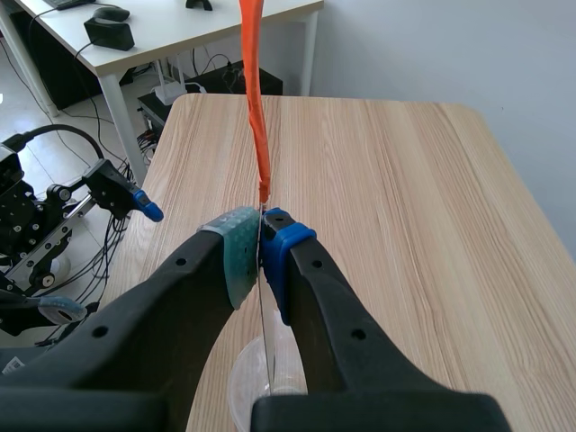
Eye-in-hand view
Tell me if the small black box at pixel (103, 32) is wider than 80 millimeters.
nope
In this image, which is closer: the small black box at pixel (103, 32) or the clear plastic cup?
the clear plastic cup
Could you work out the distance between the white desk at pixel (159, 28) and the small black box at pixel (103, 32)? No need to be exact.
approx. 148 millimeters
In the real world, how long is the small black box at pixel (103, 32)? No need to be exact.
approx. 105 millimeters
